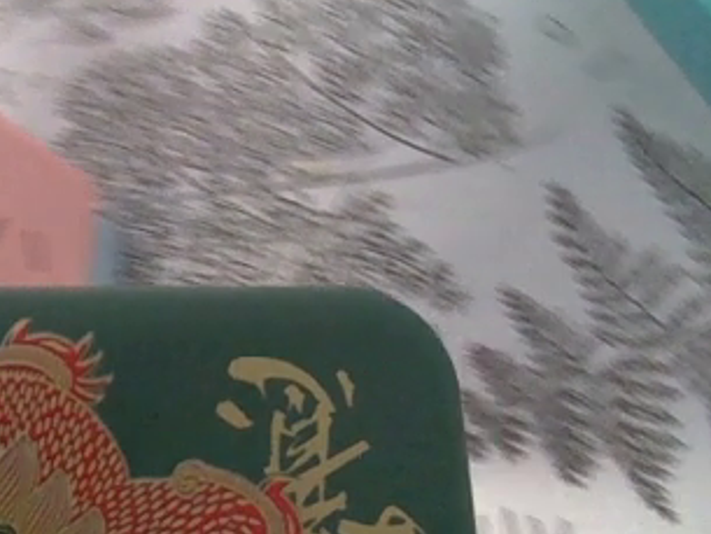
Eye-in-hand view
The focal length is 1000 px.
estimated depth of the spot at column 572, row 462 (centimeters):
18.6
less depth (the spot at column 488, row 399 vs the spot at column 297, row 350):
spot at column 297, row 350
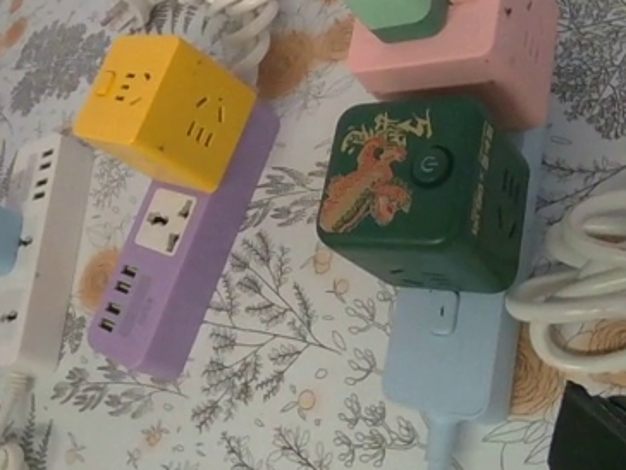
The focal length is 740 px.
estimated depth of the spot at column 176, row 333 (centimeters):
38.4
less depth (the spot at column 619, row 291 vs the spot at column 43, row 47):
spot at column 619, row 291
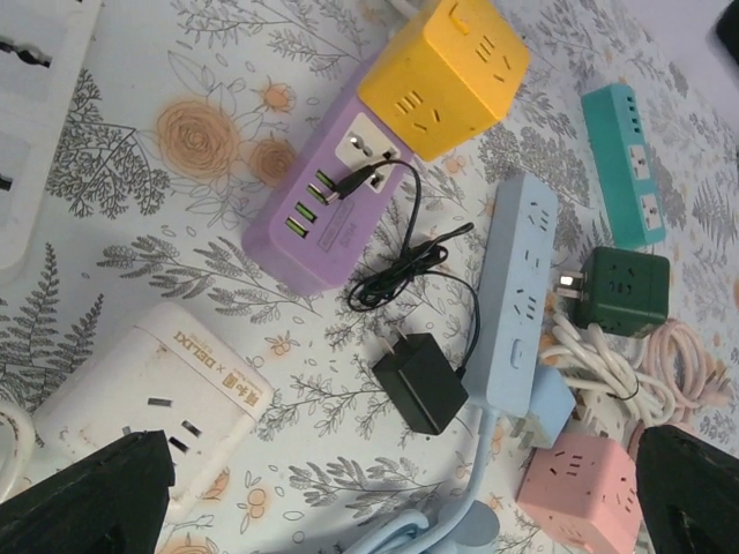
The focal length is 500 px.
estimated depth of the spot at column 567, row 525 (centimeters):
32.6
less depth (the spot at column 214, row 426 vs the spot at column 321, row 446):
spot at column 214, row 426
